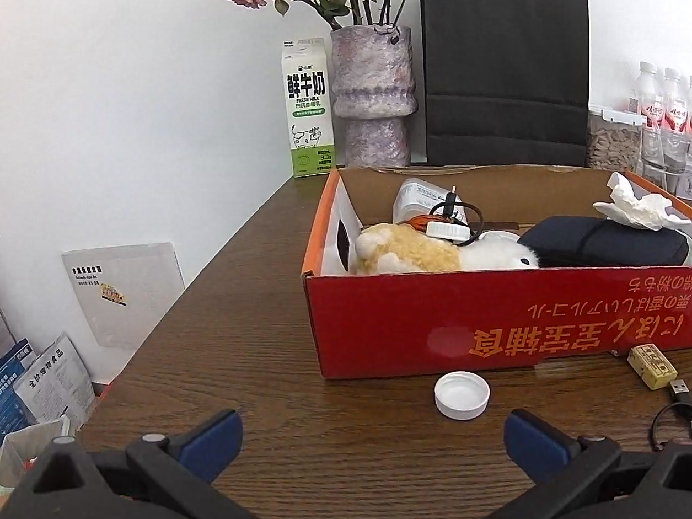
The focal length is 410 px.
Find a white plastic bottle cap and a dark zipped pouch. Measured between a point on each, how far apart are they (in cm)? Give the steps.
White plastic bottle cap: at (461, 395), depth ≈ 21.9 cm
Dark zipped pouch: at (602, 242), depth ≈ 26.6 cm
Gap in the image plane ≈ 15.4 cm
Depth gap = 26.6 − 21.9 = 4.7 cm
Total distance = √(gap in the image plane² + depth gap²) = √(15.4² + 4.7²) = 16.1 cm
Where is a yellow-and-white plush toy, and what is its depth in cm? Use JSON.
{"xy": [422, 257], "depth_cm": 24.9}
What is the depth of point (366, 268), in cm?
28.8
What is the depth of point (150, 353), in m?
0.280
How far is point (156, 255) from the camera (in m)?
0.900
